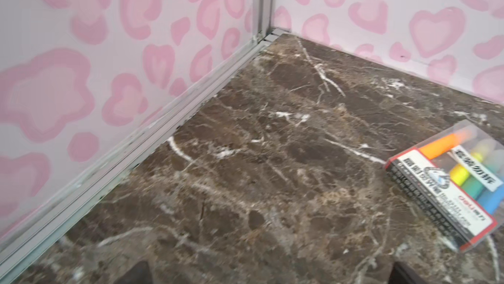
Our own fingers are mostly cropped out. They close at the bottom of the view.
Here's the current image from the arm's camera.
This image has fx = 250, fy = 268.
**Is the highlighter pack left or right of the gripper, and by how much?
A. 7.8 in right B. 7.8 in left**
A

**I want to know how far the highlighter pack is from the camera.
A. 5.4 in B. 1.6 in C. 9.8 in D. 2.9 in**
C

